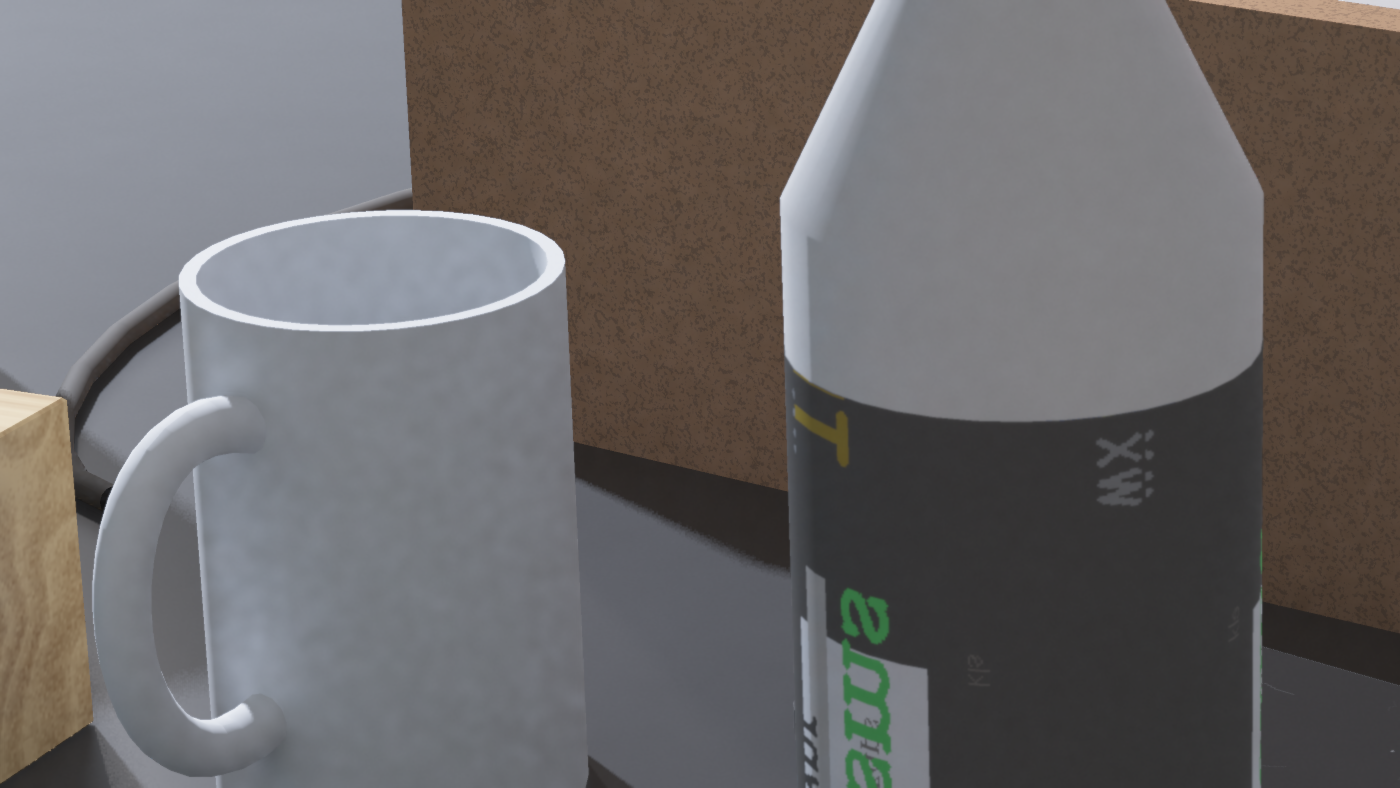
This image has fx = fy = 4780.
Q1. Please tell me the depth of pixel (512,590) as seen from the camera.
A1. 835 mm

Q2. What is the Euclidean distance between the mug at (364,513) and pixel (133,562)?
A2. 43 mm

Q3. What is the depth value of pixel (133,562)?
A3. 802 mm

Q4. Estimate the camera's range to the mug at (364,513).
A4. 821 mm

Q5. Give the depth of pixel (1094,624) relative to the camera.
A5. 671 mm

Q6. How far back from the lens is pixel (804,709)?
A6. 702 mm

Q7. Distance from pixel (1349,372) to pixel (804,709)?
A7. 244 mm

